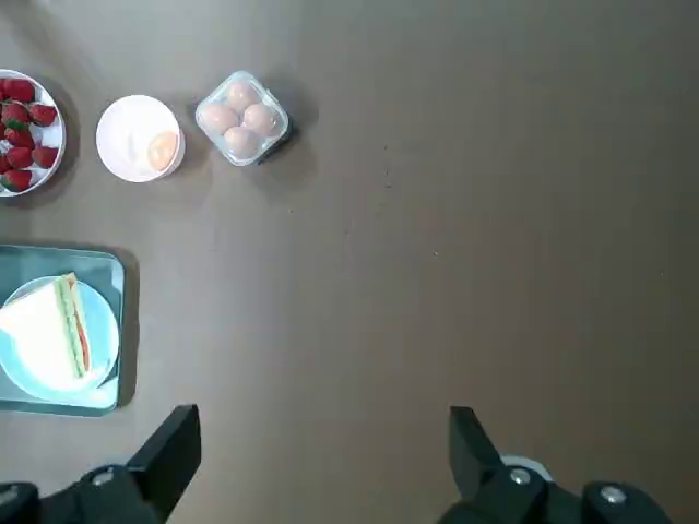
Estimate the distance from the camera to the spot at pixel column 416, row 175.
[A] 16.2 inches
[B] 23.8 inches
[C] 11.0 inches
Answer: B
How far into the scene is the spot at pixel column 162, row 105, counting from the camera?
[A] 49.3 inches
[B] 106.4 inches
[C] 10.6 inches
[D] 22.8 inches
Answer: D
What's the z-distance of the spot at pixel column 155, row 389 from the camera?
[A] 112.5 inches
[B] 25.1 inches
[C] 53.1 inches
Answer: B
The spot at pixel column 109, row 326 is how far from the camera?
[A] 24.4 inches
[B] 16.1 inches
[C] 37.0 inches
[D] 56.2 inches
Answer: A
Could you tell me how far apart the spot at pixel column 109, row 326 and the spot at pixel column 416, row 175 really are?
[A] 12.7 inches
[B] 8.1 inches
[C] 5.2 inches
[D] 19.7 inches
Answer: D
How far into the scene is the spot at pixel column 205, row 16, counting from the camera?
[A] 34.9 inches
[B] 23.9 inches
[C] 74.2 inches
[D] 50.9 inches
Answer: B
Give the 3D distance separating the spot at pixel column 192, row 197 and the spot at pixel column 162, row 105.
[A] 8.3 inches
[B] 5.1 inches
Answer: B
